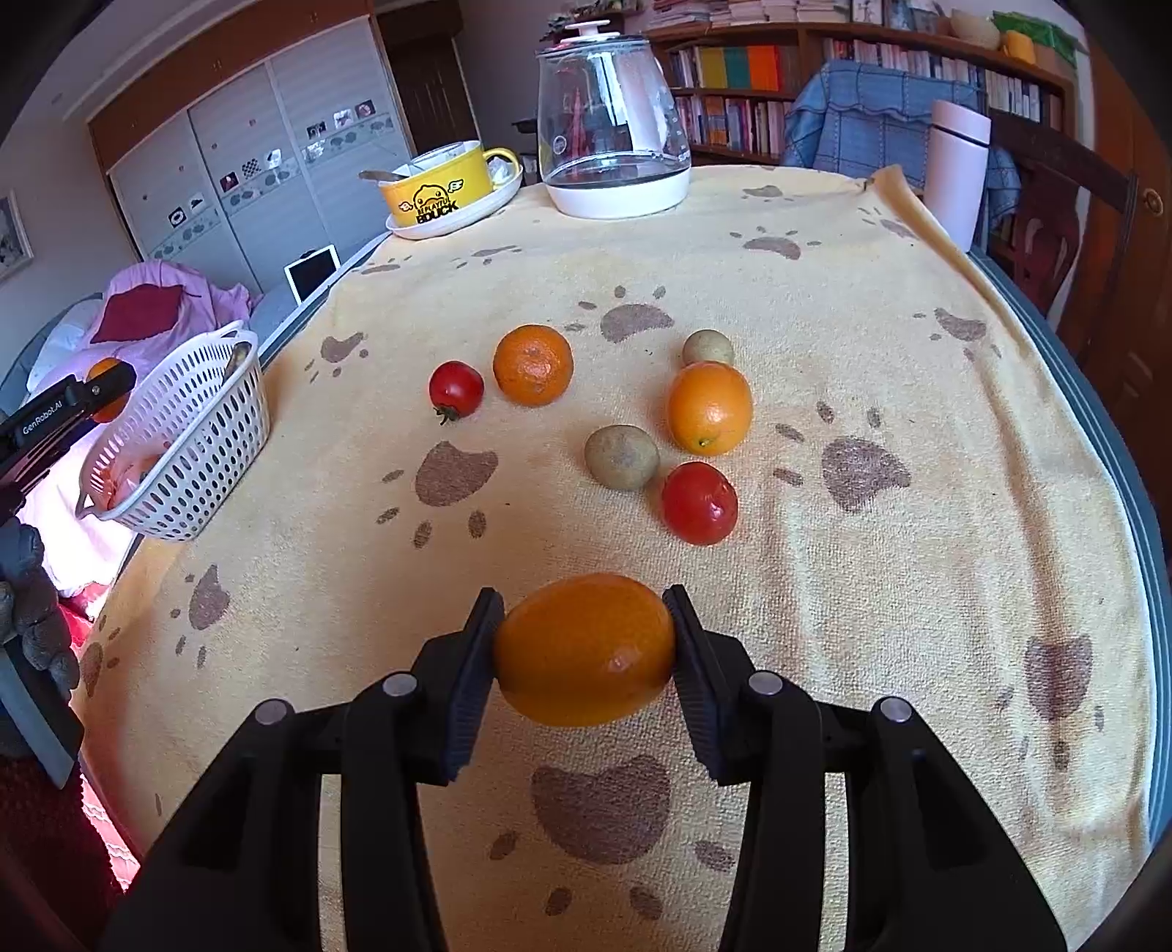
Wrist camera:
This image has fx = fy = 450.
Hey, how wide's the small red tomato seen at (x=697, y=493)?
The small red tomato seen at (x=697, y=493): about 30mm.
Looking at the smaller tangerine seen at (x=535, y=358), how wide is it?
39mm or so.
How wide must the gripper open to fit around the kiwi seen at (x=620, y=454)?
Something like 29mm.
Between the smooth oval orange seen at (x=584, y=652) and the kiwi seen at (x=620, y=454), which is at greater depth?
Probably the kiwi.
